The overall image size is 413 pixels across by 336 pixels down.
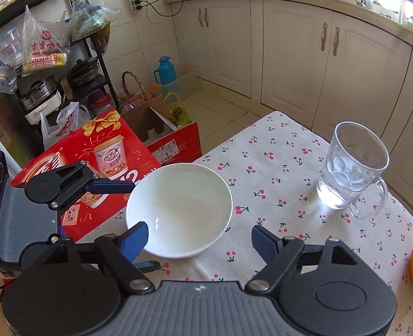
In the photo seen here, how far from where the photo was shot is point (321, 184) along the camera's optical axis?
23.7 centimetres

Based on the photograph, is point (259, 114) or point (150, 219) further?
point (259, 114)

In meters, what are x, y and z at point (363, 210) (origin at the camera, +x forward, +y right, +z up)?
(0.222, 0.227, -0.057)

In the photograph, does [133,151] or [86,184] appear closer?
[86,184]

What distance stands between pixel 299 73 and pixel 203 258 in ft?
3.271

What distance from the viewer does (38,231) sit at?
126mm

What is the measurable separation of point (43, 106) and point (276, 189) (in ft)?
3.643

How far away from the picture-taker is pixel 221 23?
3.321 feet

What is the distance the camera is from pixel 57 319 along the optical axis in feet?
0.092

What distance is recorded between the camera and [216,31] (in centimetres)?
108.8

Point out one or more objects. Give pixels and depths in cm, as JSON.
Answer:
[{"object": "red gift box", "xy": [104, 161], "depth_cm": 36.3}]

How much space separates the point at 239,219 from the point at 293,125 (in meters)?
0.219

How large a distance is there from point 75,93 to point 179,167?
3.729 feet

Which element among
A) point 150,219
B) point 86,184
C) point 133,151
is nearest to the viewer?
point 86,184

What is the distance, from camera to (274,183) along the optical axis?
0.877ft

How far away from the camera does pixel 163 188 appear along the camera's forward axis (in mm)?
229

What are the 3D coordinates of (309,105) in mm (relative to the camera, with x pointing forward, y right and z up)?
(929, 543, 336)

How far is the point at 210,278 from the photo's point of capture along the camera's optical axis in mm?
193
